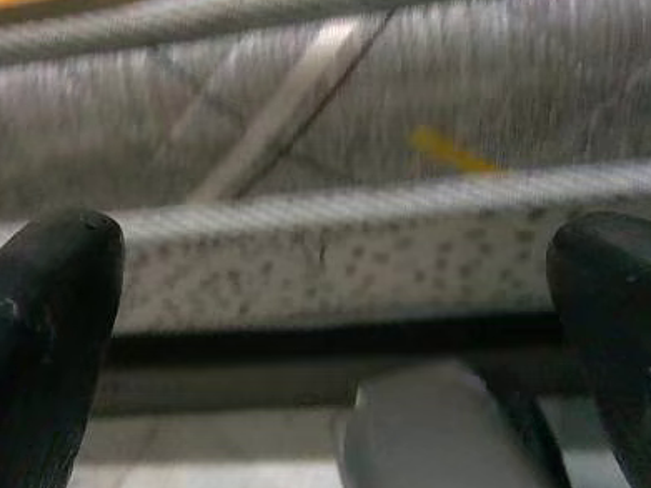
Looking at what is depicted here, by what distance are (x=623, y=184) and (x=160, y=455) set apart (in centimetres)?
45.1

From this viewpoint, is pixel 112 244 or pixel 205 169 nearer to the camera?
pixel 112 244

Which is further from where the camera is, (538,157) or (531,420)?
(531,420)

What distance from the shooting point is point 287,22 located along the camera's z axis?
7.32 inches

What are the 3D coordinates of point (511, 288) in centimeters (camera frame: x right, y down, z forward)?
(7.7, 1.8, 28.6)

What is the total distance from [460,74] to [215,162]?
0.082 metres

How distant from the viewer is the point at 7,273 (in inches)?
2.77

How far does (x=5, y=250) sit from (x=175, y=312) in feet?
0.787

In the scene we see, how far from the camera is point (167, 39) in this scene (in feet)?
0.627

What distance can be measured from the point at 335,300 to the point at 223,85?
12.9 centimetres

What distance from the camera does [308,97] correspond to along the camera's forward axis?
198 millimetres

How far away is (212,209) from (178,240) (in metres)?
0.023

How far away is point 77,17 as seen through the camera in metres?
0.194

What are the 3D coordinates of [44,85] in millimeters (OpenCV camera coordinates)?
(-86, -48, 202)

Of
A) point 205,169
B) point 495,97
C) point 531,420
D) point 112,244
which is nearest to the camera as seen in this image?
point 112,244

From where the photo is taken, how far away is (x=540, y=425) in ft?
0.826

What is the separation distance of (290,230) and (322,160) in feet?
0.113

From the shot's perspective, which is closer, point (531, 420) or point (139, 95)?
point (139, 95)

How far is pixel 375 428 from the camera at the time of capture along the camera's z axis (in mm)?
238

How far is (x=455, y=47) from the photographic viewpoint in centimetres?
18.5

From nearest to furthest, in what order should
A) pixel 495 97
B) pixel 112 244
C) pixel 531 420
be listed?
pixel 112 244
pixel 495 97
pixel 531 420

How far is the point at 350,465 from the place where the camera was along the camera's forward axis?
231mm

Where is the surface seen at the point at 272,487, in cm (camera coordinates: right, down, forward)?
(-4.2, 18.6, 53.1)
